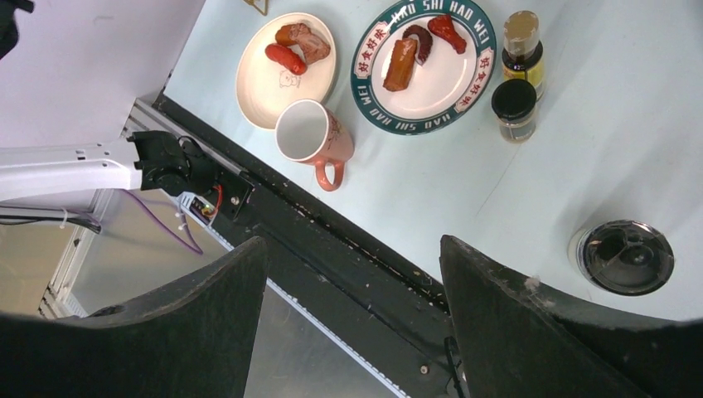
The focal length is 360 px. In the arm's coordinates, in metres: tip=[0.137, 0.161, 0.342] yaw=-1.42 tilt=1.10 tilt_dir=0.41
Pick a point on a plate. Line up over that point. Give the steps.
Plate: at (414, 111)
Going straight down, the gripper lands at: (473, 250)
Gap right in the picture ~ -0.068 m
Gap up in the picture ~ 0.189 m
Picture right, in the arm's axes = (cos(yaw), sin(yaw)) = (cos(-1.42), sin(-1.42)) = (0.150, -0.989)
Picture up, in the arm's axes = (-sin(yaw), cos(yaw)) = (0.989, 0.150)
Move = gap right * picture right + gap up * picture up = -0.068 * (0.150, -0.989) + 0.189 * (0.989, 0.150) = (0.177, 0.096) m
New position = tip + move = (0.137, 0.161) + (0.177, 0.096) = (0.314, 0.257) m
Length of the move = sqrt(0.177**2 + 0.096**2) = 0.201 m
Lined up before the move (within 0.02 m)? 0.201 >= 0.02, so no
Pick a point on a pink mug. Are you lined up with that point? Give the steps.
Pink mug: at (328, 141)
Going straight down, the gripper lands at: (473, 250)
Gap right in the picture ~ -0.151 m
Gap up in the picture ~ 0.132 m
Picture right, in the arm's axes = (cos(yaw), sin(yaw)) = (cos(-1.42), sin(-1.42)) = (0.150, -0.989)
Picture up, in the arm's axes = (-sin(yaw), cos(yaw)) = (0.989, 0.150)
Move = gap right * picture right + gap up * picture up = -0.151 * (0.150, -0.989) + 0.132 * (0.989, 0.150) = (0.108, 0.169) m
New position = tip + move = (0.137, 0.161) + (0.108, 0.169) = (0.245, 0.330) m
Length of the move = sqrt(0.108**2 + 0.169**2) = 0.201 m
Lined up (within 0.02 m)? 0.201 >= 0.02, so no
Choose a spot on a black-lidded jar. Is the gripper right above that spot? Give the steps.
Black-lidded jar: at (513, 101)
Going straight down, the gripper lands at: (473, 250)
Gap right in the picture ~ 0.060 m
Gap up in the picture ~ 0.141 m
Picture right, in the arm's axes = (cos(yaw), sin(yaw)) = (cos(-1.42), sin(-1.42)) = (0.150, -0.989)
Picture up, in the arm's axes = (-sin(yaw), cos(yaw)) = (0.989, 0.150)
Move = gap right * picture right + gap up * picture up = 0.060 * (0.150, -0.989) + 0.141 * (0.989, 0.150) = (0.148, -0.038) m
New position = tip + move = (0.137, 0.161) + (0.148, -0.038) = (0.285, 0.123) m
Length of the move = sqrt(0.148**2 + (-0.038)**2) = 0.153 m
Lined up (within 0.02 m)? 0.153 >= 0.02, so no
